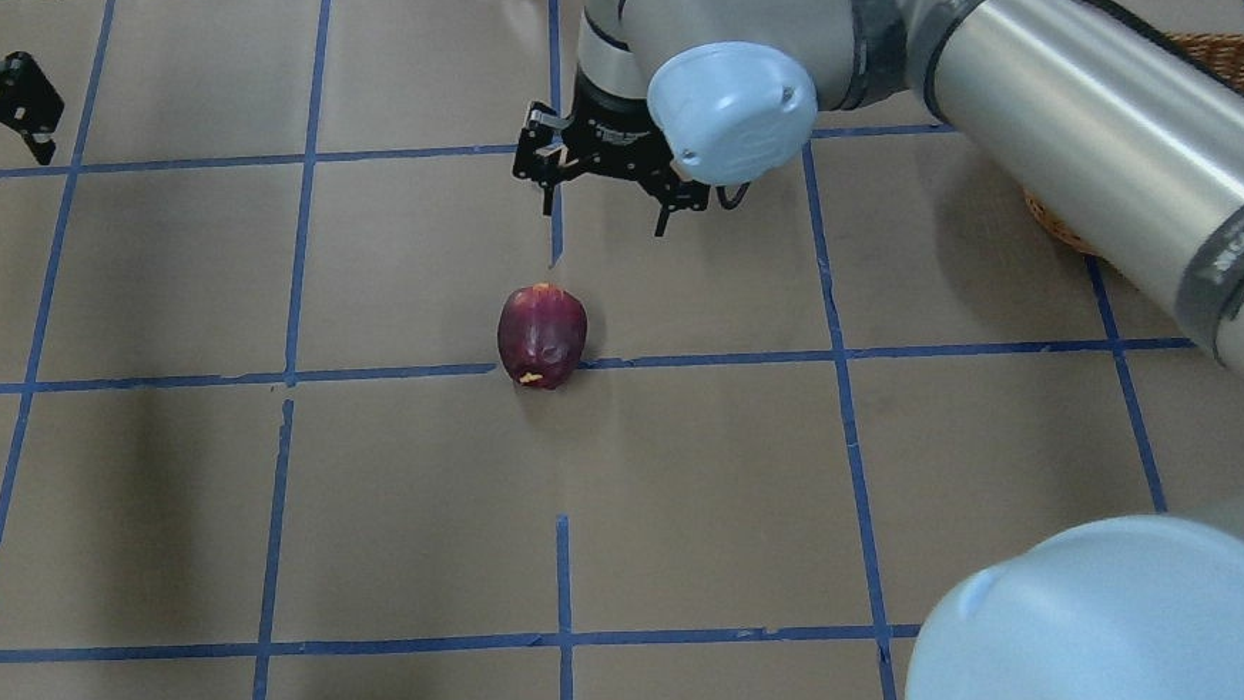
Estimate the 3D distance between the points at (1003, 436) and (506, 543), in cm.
42.5
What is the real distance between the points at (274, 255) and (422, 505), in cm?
29.3
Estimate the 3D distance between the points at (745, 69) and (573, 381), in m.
0.415
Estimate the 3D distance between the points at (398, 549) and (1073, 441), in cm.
57.0
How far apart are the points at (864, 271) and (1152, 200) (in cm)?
53.9
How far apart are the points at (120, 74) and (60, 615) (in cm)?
56.8
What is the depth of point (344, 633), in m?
0.796
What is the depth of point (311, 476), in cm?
85.6
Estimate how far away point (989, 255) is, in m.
0.906
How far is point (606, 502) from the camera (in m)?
0.831
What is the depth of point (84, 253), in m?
0.956
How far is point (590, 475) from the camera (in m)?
0.839
